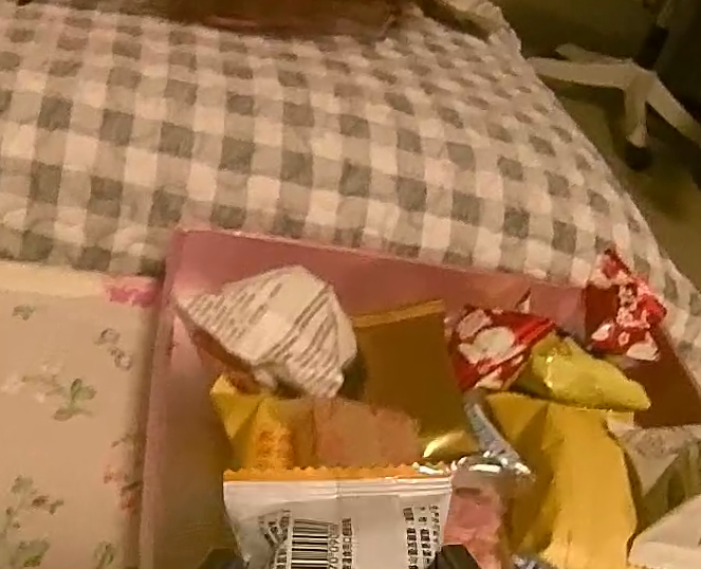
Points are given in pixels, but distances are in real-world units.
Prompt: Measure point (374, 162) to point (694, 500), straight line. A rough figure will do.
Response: It's about 228 millimeters.

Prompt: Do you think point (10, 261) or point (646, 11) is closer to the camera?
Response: Point (10, 261).

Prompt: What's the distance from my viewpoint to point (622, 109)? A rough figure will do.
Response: Approximately 1879 millimeters.

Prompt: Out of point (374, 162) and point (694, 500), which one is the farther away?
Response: Point (374, 162), it's more distant.

